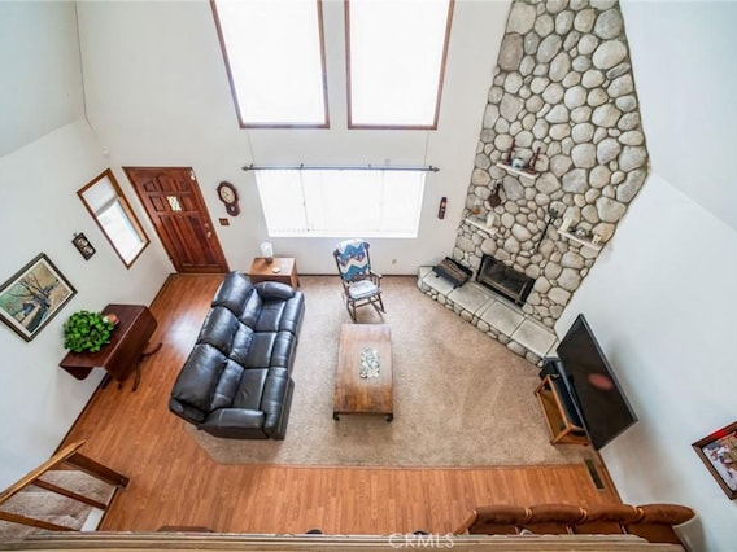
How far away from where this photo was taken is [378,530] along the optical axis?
3121 mm

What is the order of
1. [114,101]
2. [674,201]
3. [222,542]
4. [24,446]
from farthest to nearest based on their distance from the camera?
[114,101], [24,446], [674,201], [222,542]

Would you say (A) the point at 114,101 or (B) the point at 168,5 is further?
(A) the point at 114,101

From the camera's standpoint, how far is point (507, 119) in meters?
3.79

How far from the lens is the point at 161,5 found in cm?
329

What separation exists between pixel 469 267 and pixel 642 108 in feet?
9.80

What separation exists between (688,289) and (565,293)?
1.66m

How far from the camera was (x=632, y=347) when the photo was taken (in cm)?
309

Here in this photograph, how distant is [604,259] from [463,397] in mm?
2382

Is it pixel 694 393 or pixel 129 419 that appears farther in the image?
pixel 129 419

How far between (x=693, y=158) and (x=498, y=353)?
3.10 metres

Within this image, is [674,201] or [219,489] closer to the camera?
[674,201]

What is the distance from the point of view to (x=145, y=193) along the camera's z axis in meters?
4.88

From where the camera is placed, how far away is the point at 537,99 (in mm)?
3475

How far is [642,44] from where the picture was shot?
246cm

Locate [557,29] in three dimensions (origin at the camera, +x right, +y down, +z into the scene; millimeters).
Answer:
(1912, -2504, 3090)

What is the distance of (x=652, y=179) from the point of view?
2.87 meters

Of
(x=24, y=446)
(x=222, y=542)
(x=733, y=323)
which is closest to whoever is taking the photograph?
(x=222, y=542)

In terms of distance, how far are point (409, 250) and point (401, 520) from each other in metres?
3.78

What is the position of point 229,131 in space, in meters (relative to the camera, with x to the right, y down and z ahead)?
(-1.88, -1.96, 4.15)

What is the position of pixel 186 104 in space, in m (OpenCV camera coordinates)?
(-2.33, -2.21, 3.94)

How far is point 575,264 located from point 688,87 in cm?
217

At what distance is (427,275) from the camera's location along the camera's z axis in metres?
5.49
